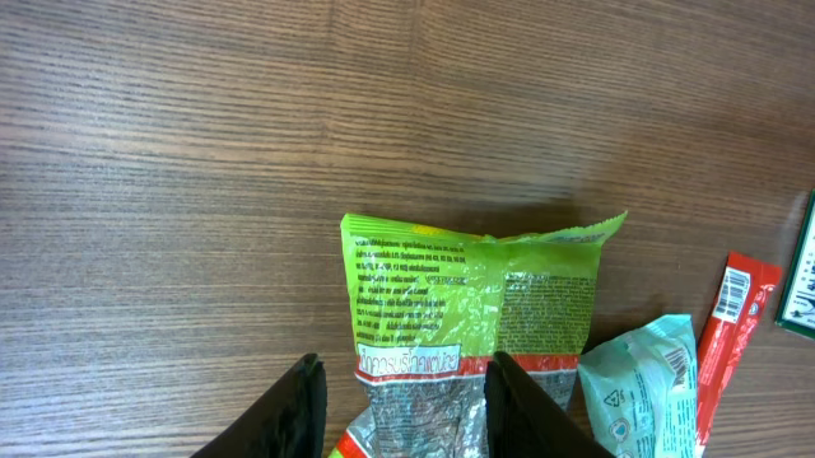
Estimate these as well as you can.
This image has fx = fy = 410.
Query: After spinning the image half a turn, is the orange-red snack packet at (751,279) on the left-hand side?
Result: yes
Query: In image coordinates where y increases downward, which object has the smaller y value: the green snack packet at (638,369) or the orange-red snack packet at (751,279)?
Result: the orange-red snack packet
